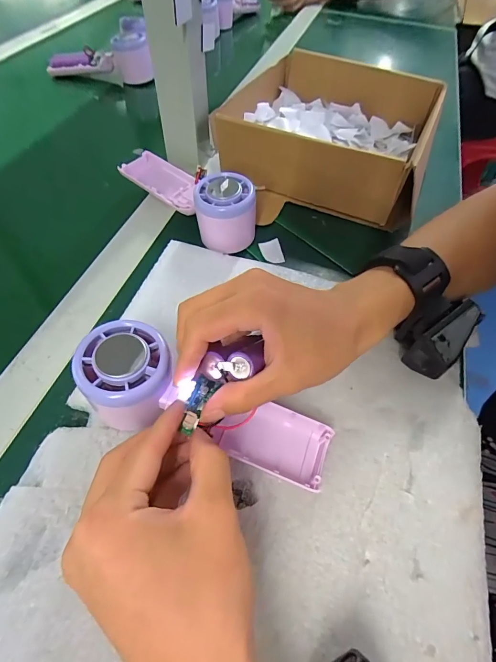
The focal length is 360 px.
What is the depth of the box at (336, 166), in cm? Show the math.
Opposite edges: (209, 121), (439, 121)
Physical span: about 27.3 cm
Span in pixels = 439 - 209 = 230 px
Distance from the camera = focal length * physical span / span in pixels = 360 * 27.3 / 230 = 42.7 cm
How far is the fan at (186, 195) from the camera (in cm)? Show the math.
Opposite edges: (143, 151), (251, 243)
Physical span: about 14.2 cm
Span in pixels = sqrt((251 - 143)^2 + (243 - 151)^2) = 142 px
Distance from the camera = focal length * physical span / span in pixels = 360 * 14.2 / 142 = 36.0 cm
